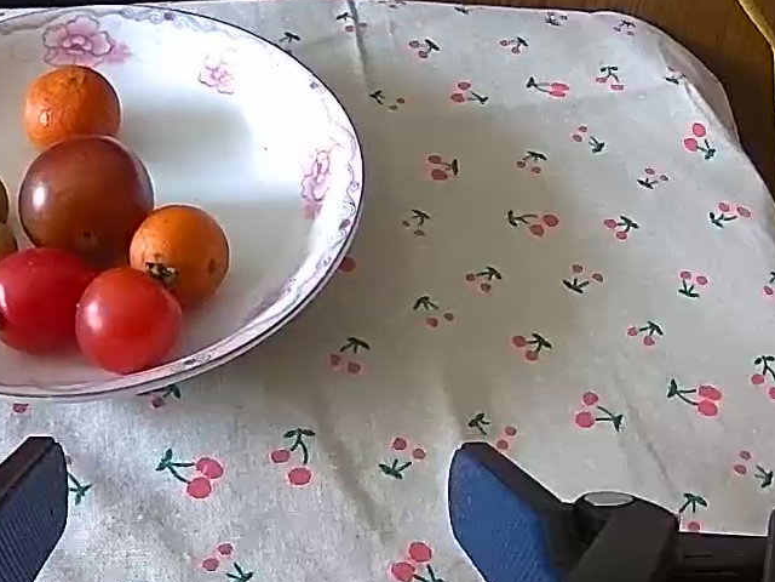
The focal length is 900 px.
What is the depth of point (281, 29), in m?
0.369
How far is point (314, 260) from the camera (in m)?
0.258
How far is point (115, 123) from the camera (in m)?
0.309
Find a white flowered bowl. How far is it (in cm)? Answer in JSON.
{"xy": [259, 76], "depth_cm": 32.3}
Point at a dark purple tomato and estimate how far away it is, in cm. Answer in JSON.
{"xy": [84, 197], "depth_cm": 26.1}
